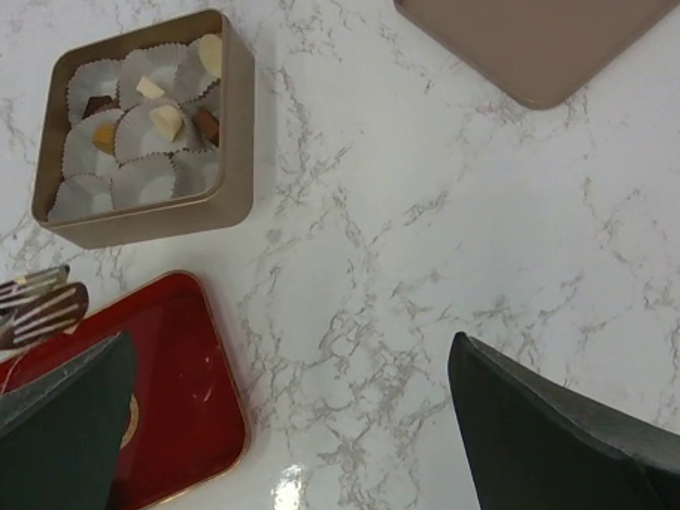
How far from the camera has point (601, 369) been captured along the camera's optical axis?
0.38 m

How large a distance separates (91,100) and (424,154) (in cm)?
33.3

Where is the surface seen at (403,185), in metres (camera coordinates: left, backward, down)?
(-0.048, -0.459, -0.054)

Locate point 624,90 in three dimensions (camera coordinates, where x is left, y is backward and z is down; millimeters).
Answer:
(-204, -437, -119)

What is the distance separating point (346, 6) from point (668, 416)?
16.32 inches

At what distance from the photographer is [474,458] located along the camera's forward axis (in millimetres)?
128

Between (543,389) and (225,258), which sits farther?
(225,258)

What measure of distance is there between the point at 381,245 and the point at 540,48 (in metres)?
0.20

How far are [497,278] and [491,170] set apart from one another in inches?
3.29

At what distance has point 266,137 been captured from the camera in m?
0.51

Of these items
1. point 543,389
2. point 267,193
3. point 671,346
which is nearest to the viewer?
point 543,389

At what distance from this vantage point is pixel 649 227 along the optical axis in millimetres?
399

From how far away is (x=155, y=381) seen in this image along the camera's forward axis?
1.497 ft

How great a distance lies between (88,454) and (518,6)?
48.5 centimetres

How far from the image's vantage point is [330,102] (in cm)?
50.5

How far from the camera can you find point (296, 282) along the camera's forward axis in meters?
0.46

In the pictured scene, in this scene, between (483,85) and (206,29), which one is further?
(206,29)

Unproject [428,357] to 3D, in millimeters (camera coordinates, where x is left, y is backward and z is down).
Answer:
(-61, -410, 71)

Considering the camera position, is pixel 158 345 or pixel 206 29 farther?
pixel 206 29

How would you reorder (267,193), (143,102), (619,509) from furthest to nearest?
(143,102), (267,193), (619,509)

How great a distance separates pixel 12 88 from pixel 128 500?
1.557 ft

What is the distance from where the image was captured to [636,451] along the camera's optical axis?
0.253 feet

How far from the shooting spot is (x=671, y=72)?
0.43m
